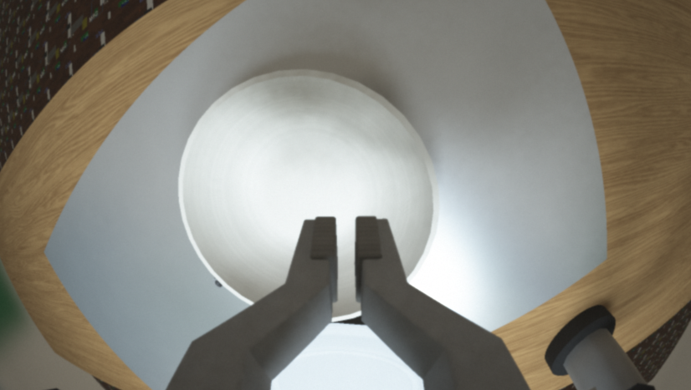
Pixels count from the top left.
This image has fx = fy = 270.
Say the depth of the nut @ 217,284. Reply in plain English. -> Approximately 0.187 m.
What's the depth to the surface at 547,208? Reply in plain English. -> Close to 0.153 m.
camera to the bowl @ 299,173 distance pls
Reply in plain English. -> 0.154 m.
Is the surface at 154,367 or is the surface at 471,70 the farther one from the camera? Reply in plain English. -> Looks like the surface at 154,367.
